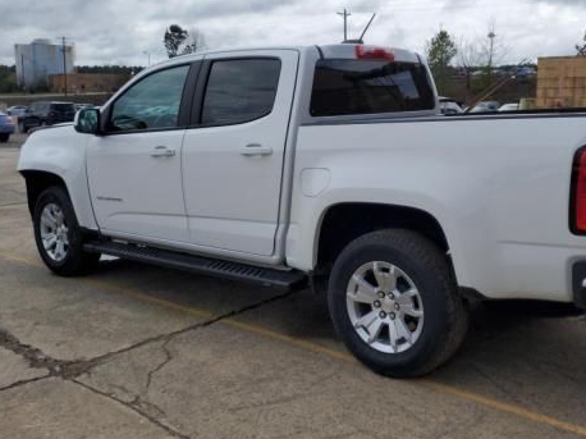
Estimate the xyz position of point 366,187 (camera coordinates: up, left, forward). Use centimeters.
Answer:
(18, -40, 373)

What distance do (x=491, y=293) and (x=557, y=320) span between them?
166 centimetres

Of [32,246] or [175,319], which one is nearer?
[175,319]

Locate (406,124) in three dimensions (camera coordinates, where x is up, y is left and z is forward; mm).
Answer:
(500, -598, 3579)

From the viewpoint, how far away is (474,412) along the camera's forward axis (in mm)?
3485

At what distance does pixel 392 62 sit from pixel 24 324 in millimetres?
3234

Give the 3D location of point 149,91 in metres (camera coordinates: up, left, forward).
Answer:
(0.99, 1.11, 5.31)

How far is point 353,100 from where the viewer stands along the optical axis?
4.53m

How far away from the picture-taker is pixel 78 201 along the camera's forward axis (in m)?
5.85

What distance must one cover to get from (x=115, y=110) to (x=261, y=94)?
1.65 m

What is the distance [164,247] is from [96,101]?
60646 mm

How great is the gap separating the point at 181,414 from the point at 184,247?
1.66 meters

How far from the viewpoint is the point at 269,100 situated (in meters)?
4.37

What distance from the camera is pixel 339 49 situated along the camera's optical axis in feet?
14.7

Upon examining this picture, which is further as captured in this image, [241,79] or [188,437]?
[241,79]

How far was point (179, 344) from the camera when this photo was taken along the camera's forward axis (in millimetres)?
4557

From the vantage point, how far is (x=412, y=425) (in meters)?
3.37

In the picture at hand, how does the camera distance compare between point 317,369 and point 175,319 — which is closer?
point 317,369

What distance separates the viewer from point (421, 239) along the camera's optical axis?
12.1 feet

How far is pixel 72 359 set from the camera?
437 centimetres

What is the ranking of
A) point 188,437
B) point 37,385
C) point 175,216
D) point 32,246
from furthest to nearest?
point 32,246 > point 175,216 > point 37,385 > point 188,437

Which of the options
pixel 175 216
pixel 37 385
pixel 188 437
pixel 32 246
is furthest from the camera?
pixel 32 246

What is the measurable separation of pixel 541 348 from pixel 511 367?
0.40 m
